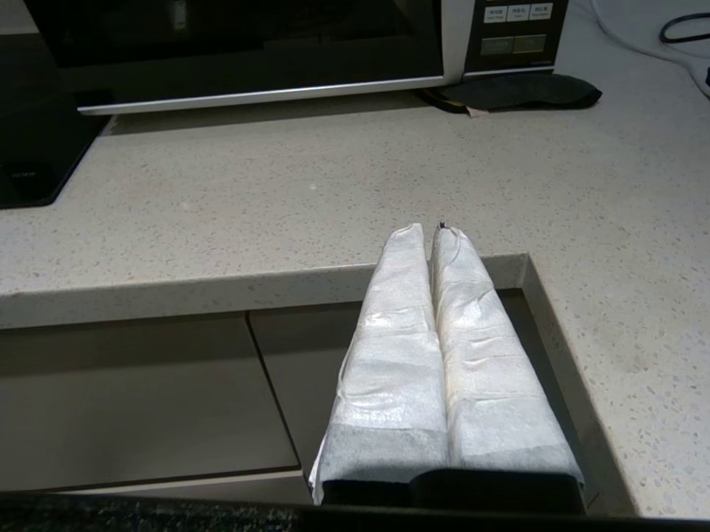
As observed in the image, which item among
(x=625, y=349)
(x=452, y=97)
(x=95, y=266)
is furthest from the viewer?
(x=452, y=97)

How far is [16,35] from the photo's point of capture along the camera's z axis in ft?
2.493

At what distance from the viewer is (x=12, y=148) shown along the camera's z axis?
503 millimetres

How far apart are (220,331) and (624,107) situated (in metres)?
0.456

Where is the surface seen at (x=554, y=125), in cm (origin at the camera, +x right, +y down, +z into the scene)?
(19.8, -13.9, 46.1)

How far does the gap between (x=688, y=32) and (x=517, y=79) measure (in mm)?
316

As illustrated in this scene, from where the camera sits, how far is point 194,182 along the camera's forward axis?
43.9 cm

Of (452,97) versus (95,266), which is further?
(452,97)

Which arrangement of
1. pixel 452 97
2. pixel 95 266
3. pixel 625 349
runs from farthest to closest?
pixel 452 97 → pixel 95 266 → pixel 625 349

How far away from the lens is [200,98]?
47.3cm

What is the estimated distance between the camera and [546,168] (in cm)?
41.5

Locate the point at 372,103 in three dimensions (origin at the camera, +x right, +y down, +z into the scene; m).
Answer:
(0.019, -0.178, 0.519)

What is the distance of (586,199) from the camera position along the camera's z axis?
1.248 ft

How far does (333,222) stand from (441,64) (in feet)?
0.686

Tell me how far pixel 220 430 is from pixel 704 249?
0.475 meters

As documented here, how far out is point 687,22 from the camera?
2.021 ft

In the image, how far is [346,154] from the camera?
45.2 cm

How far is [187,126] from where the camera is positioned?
20.22 inches

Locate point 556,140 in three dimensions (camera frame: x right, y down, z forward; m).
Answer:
(0.193, -0.120, 0.444)

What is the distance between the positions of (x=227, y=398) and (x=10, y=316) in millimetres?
192

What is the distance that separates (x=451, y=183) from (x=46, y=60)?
2.015 feet

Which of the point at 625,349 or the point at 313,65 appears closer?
the point at 625,349

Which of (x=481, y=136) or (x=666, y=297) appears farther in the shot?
(x=481, y=136)
